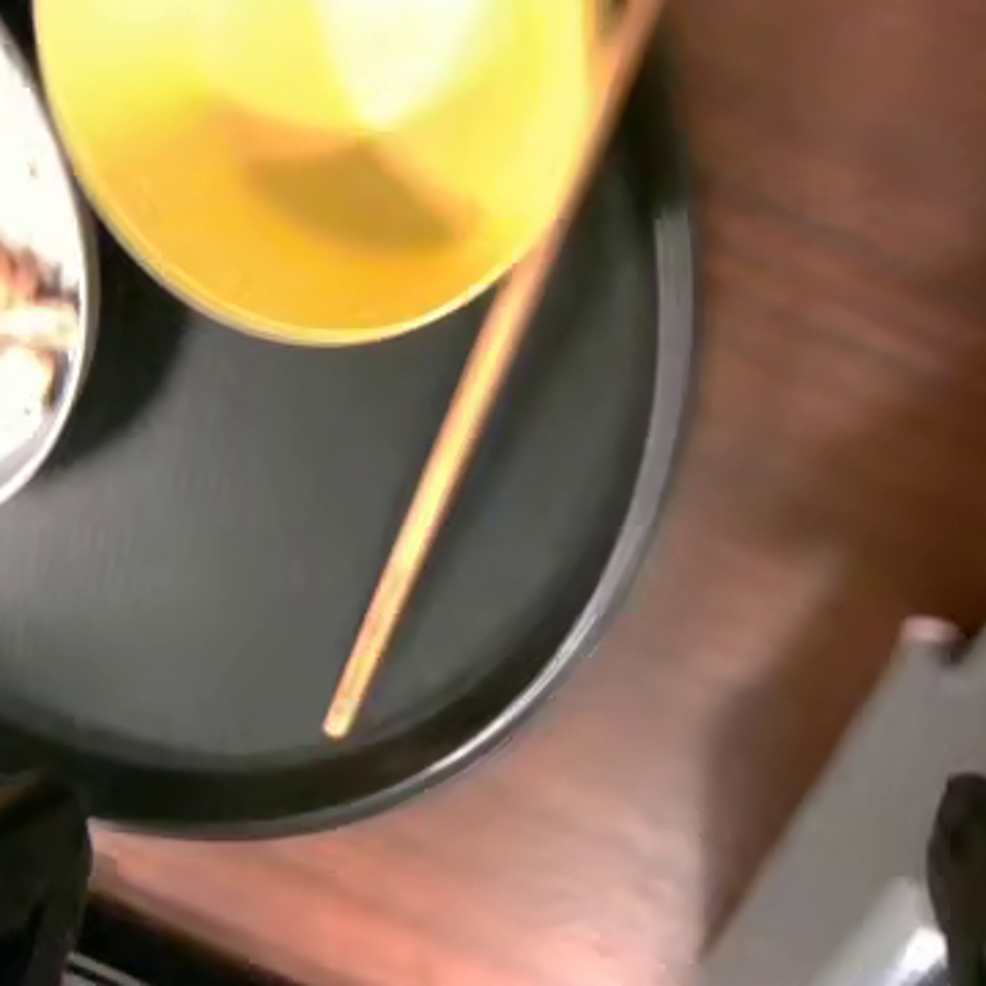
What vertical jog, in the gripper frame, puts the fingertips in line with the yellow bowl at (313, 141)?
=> up: 5.8 centimeters
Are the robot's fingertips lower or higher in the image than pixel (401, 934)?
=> higher
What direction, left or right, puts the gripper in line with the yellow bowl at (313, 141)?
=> left
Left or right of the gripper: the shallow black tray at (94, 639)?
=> left
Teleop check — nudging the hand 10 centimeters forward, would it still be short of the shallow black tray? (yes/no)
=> yes
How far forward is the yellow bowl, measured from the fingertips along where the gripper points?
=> 17.1 centimeters
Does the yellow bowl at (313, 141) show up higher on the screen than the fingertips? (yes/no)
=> yes
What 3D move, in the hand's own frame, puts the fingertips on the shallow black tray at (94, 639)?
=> left: 14.6 centimeters, down: 10.6 centimeters, forward: 18.9 centimeters
